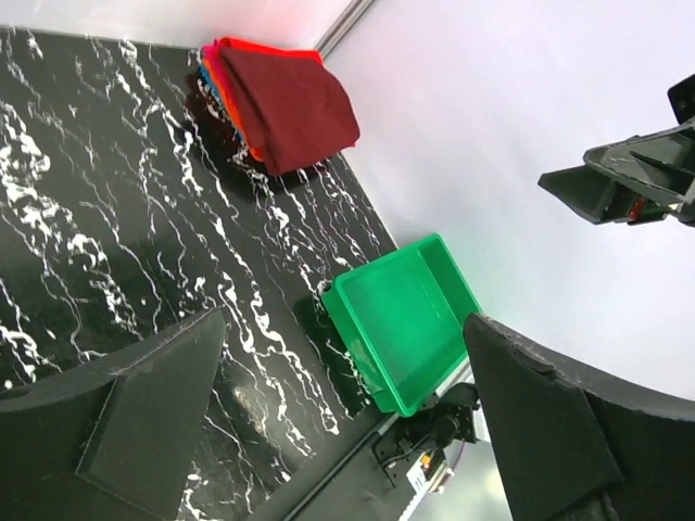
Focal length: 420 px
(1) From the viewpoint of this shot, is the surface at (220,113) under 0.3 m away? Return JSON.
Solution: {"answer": false}
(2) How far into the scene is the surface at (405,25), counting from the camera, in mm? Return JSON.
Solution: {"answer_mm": 853}
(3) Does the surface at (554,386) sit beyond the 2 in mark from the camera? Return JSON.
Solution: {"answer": true}
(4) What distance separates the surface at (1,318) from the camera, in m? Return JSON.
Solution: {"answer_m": 0.42}
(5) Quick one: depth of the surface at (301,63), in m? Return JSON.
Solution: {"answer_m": 0.80}
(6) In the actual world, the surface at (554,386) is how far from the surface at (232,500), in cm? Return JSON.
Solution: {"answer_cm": 51}
